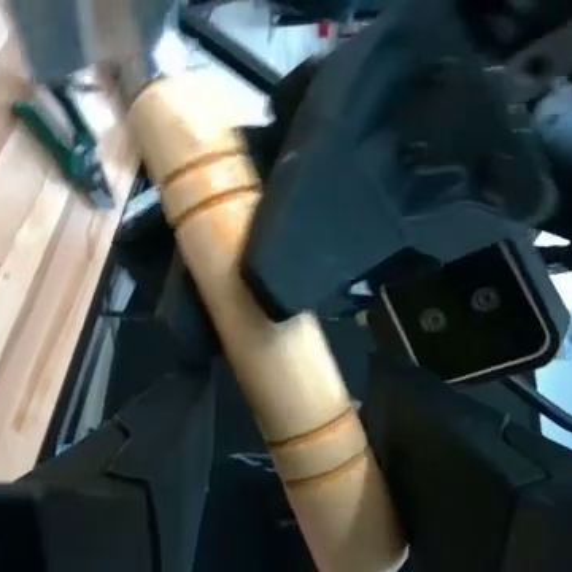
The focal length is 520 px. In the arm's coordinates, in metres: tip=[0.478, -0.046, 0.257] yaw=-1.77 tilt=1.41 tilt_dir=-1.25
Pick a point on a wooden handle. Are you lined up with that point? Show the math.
Wooden handle: pixel (199, 167)
Going straight down, the gripper lands: left of the image
Gap right in the image ≈ -0.030 m, after correcting for the viewing angle (in raw pixels, the point is right of the landing spot)
Gap up in the image ≈ 0.037 m
Image right, in the arm's axes = (cos(yaw), sin(yaw)) = (cos(-1.77), sin(-1.77)) = (-0.198, -0.980)
Image up, in the arm's axes = (-sin(yaw), cos(yaw)) = (0.980, -0.198)
Move = gap right * image right + gap up * image up = -0.030 * (-0.198, -0.980) + 0.037 * (0.980, -0.198) = (0.042, 0.022) m
New position = tip + move = (0.478, -0.046) + (0.042, 0.022) = (0.520, -0.024) m
Distance to move = sqrt(0.042^2 + 0.022^2) = 0.047 m
Lined up (within 0.02 m)? 0.047 >= 0.02, so no
